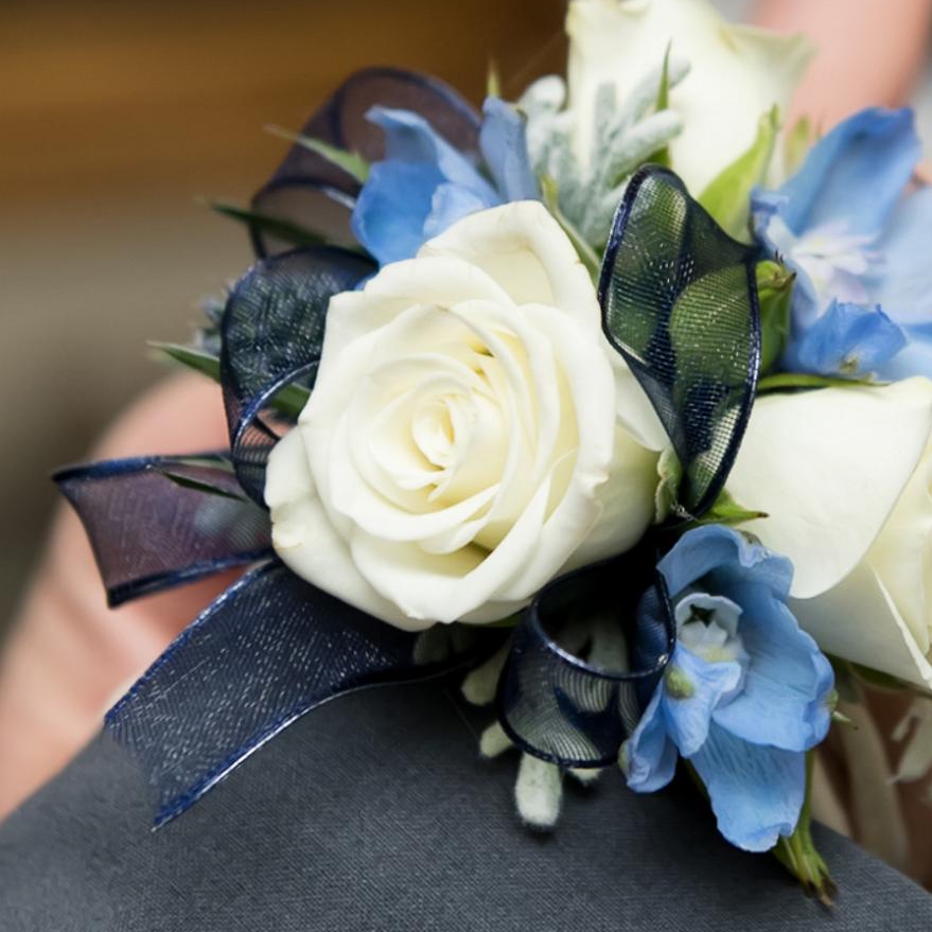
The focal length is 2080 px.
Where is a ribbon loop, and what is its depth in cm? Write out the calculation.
Position in the image: (683, 323)
Edge pixels: (650, 165), (714, 499)
Span in the image = sqrt((714 - 650)**2 + (499 - 165)**2) = 340 px
Real span ~ 3.4 cm
Distance = focal length * real span / span in the image = 2080 * 3.4 / 340 = 20.8 cm
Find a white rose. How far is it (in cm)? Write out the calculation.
Position in the image: (464, 431)
Edge pixels: (365, 610), (572, 247)
Span in the image = sqrt((572 - 365)**2 + (610 - 247)**2) = 418 px
Real span ~ 4.0 cm
Distance = focal length * real span / span in the image = 2080 * 4.0 / 418 = 19.9 cm
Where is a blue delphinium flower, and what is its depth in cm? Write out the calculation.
Position in the image: (736, 687)
Edge pixels: (723, 527), (745, 848)
Span in the image = sqrt((745 - 723)**2 + (848 - 527)**2) = 322 px
Real span ~ 3.2 cm
Distance = focal length * real span / span in the image = 2080 * 3.2 / 322 = 20.7 cm
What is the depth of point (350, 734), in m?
0.23
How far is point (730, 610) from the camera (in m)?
0.21
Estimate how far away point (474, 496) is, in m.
0.20
